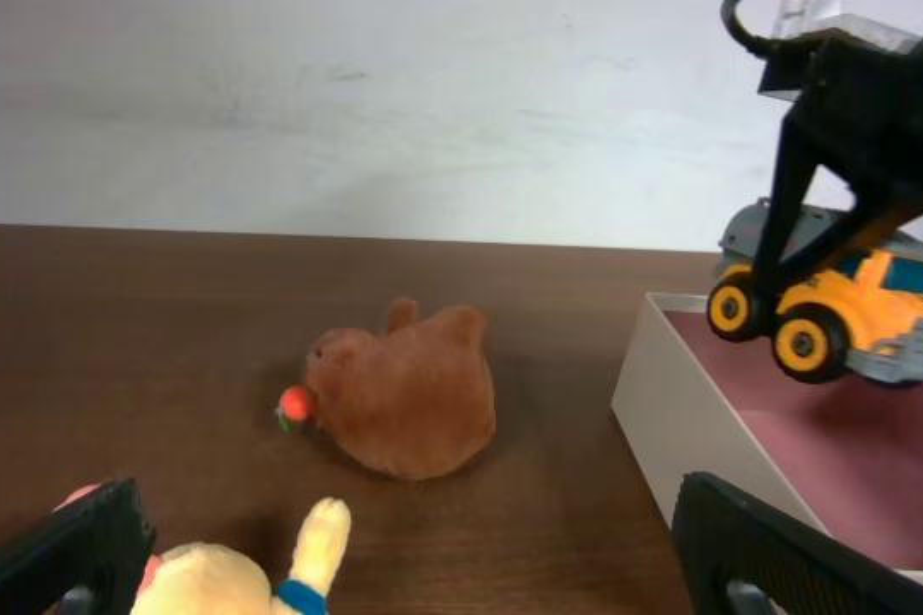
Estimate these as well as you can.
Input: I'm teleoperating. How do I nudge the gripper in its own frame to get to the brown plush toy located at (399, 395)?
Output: 0.9 cm left, then 10.0 cm down, then 17.6 cm forward
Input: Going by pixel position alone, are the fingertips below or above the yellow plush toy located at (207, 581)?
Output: Above
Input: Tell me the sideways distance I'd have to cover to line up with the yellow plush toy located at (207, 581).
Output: 7.4 cm left
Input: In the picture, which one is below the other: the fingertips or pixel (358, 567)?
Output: Pixel (358, 567)
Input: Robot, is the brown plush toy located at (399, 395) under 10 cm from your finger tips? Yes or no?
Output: No
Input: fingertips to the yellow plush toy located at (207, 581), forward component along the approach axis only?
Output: 6.3 cm
